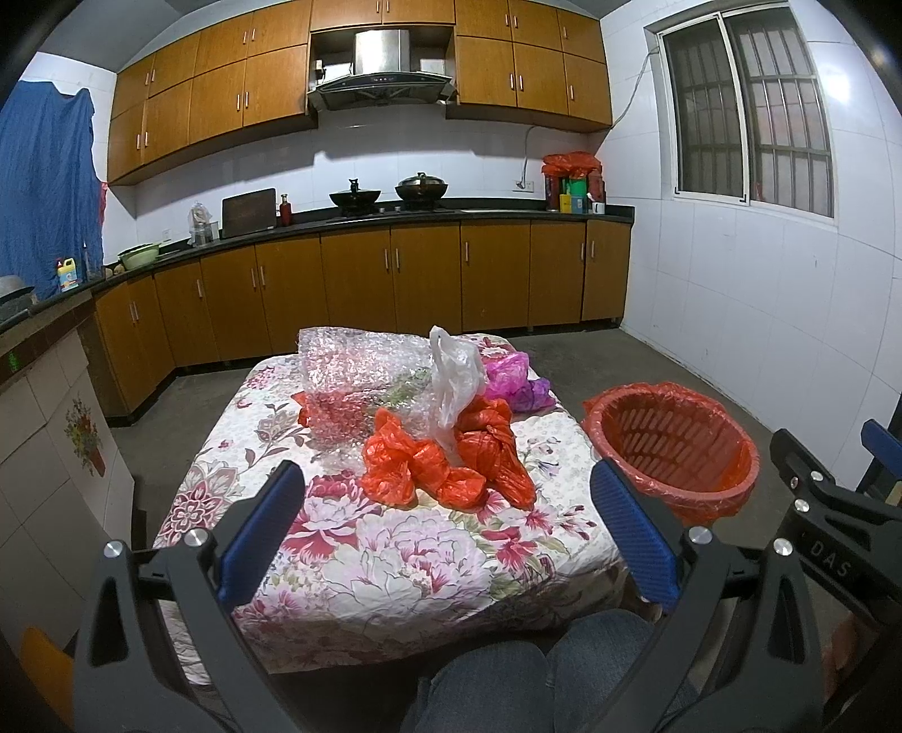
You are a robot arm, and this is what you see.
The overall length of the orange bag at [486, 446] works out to 11.5 cm.
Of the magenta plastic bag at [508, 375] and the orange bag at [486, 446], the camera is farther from the magenta plastic bag.
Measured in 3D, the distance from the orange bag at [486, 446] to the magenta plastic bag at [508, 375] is 13.3 cm.
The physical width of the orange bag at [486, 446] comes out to 5.6 cm.
